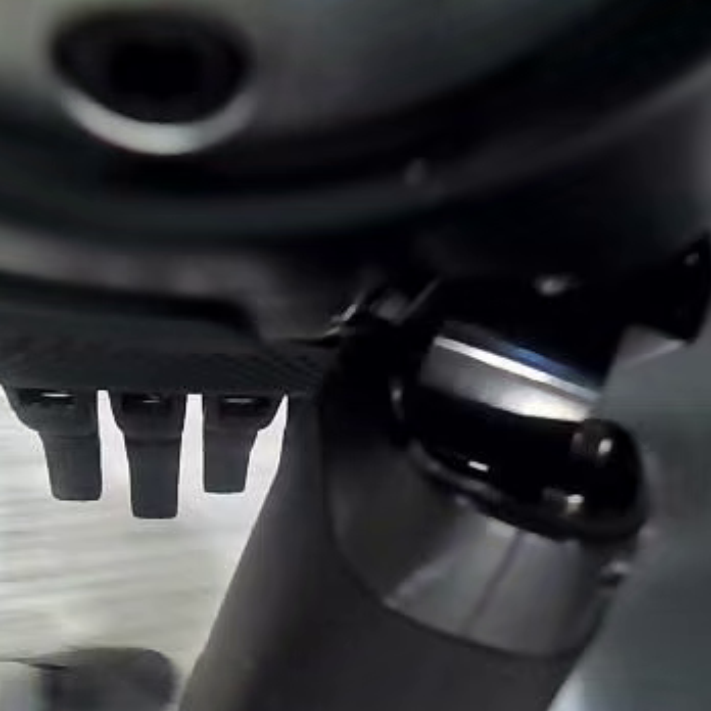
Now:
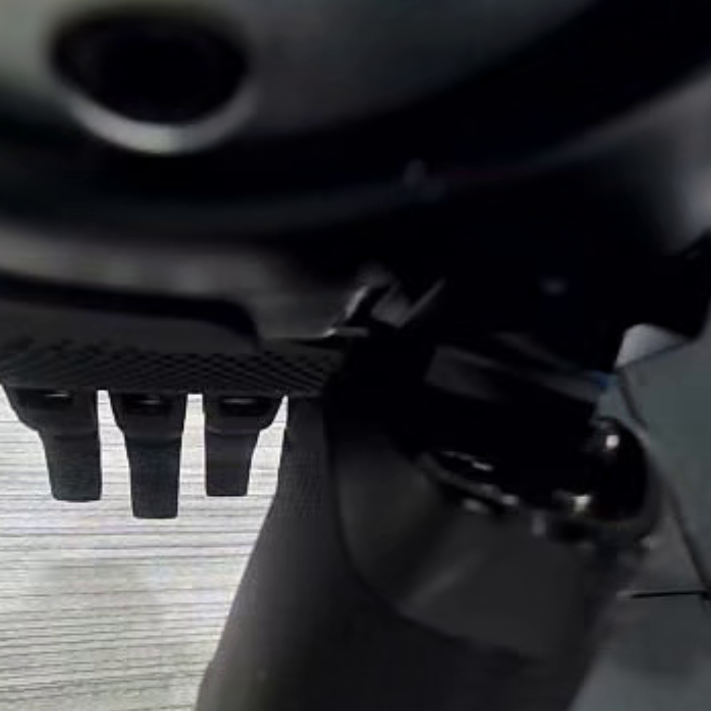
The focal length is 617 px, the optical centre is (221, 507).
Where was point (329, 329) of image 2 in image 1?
on the gripper
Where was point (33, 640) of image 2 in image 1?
hidden
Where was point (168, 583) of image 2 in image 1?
hidden
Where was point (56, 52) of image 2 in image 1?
on the gripper
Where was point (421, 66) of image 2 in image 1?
on the gripper
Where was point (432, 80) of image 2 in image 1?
on the gripper
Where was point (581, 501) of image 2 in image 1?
on the gripper
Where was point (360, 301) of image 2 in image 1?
on the gripper
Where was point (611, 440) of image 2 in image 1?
on the gripper
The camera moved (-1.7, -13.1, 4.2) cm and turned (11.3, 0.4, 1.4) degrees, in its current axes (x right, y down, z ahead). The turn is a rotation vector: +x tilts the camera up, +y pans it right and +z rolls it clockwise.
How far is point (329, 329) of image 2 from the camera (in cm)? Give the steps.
Match in image 1: it moves with the camera, so can't triangulate
Depth: about 6.0 cm
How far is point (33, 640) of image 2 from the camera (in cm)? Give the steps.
Match in image 1: hidden, so can't triangulate
Depth: about 57.1 cm
